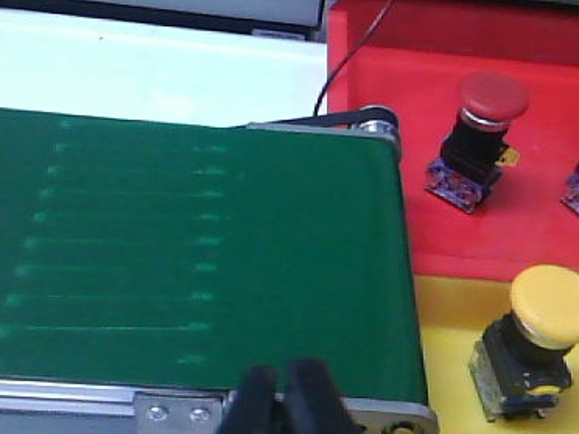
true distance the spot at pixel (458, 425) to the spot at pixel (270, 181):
5.6 inches
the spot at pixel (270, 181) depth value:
14.2 inches
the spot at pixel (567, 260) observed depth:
17.0 inches
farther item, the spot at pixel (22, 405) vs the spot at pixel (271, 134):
The spot at pixel (271, 134)
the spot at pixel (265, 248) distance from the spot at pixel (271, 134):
2.9 inches
